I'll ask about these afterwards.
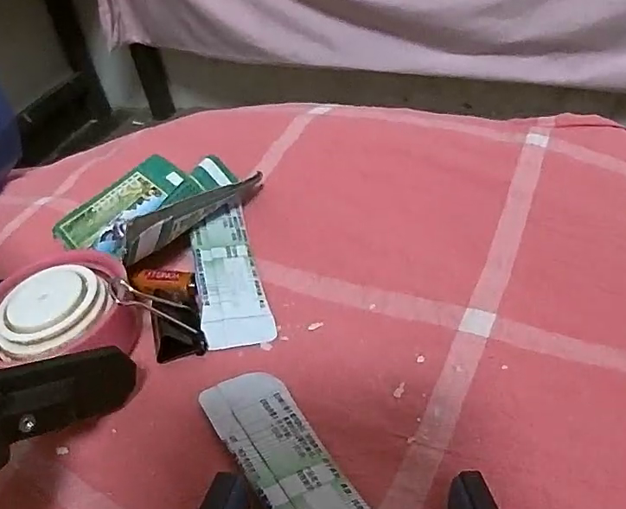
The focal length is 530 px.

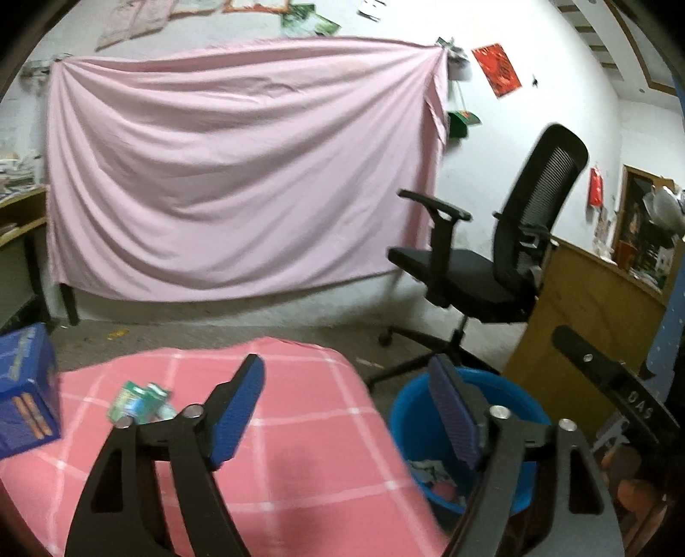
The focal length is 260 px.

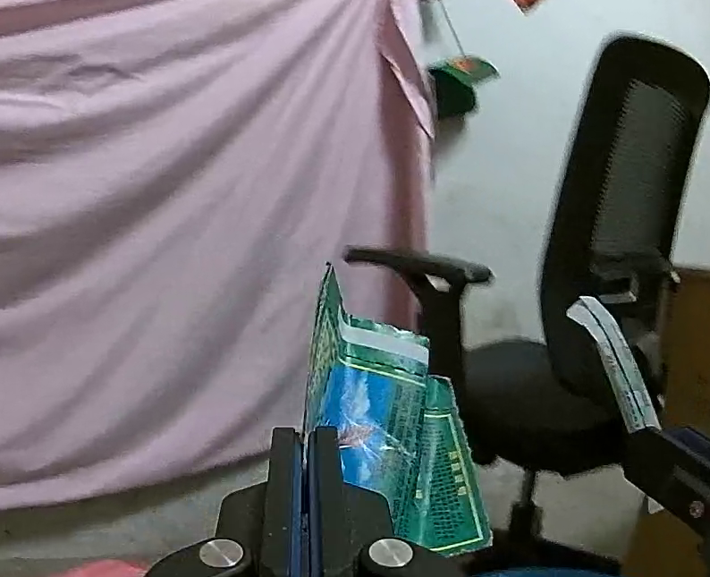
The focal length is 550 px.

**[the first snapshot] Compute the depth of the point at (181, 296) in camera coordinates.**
0.173 m.

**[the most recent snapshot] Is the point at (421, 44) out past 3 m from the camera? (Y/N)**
N.

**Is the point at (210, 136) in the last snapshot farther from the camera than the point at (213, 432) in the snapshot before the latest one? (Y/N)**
Y.

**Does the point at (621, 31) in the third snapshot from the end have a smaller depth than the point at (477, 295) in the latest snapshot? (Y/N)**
Y.

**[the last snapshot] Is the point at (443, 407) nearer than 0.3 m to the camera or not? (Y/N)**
Y.

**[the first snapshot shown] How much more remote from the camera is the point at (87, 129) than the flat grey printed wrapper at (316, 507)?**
1.384 m.

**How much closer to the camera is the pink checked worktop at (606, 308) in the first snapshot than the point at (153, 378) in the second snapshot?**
0.094 m.

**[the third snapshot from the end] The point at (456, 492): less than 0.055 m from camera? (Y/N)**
N.

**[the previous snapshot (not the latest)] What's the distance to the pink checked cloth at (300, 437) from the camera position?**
0.219 m.

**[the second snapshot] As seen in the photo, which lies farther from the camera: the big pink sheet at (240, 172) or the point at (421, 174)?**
The point at (421, 174).

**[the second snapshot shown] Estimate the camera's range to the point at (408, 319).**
1.391 m.

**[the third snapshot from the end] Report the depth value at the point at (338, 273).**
0.174 m.

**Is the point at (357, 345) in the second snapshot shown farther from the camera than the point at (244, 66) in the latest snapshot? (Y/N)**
Y.

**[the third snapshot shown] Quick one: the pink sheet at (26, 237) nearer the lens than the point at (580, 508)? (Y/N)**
Y.

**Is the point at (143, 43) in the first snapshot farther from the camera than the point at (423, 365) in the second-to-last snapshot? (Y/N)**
Y.

